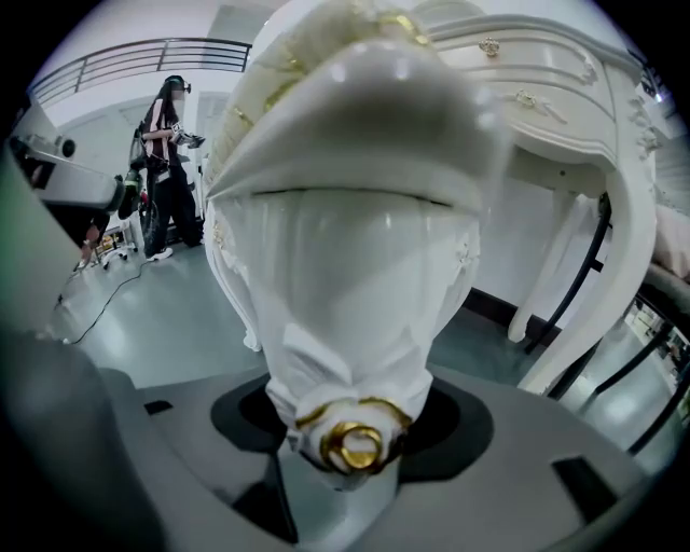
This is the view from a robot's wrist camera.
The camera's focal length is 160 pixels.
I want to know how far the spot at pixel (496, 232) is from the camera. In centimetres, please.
45.3 cm.
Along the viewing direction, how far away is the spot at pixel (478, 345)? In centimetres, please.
45.8 cm.
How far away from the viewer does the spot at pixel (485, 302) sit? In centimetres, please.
54.3 cm.
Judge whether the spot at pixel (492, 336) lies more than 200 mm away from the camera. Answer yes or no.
Yes.
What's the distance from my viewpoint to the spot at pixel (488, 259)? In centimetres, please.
50.3 cm.
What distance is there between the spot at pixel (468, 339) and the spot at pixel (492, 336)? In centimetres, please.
11.2 cm.
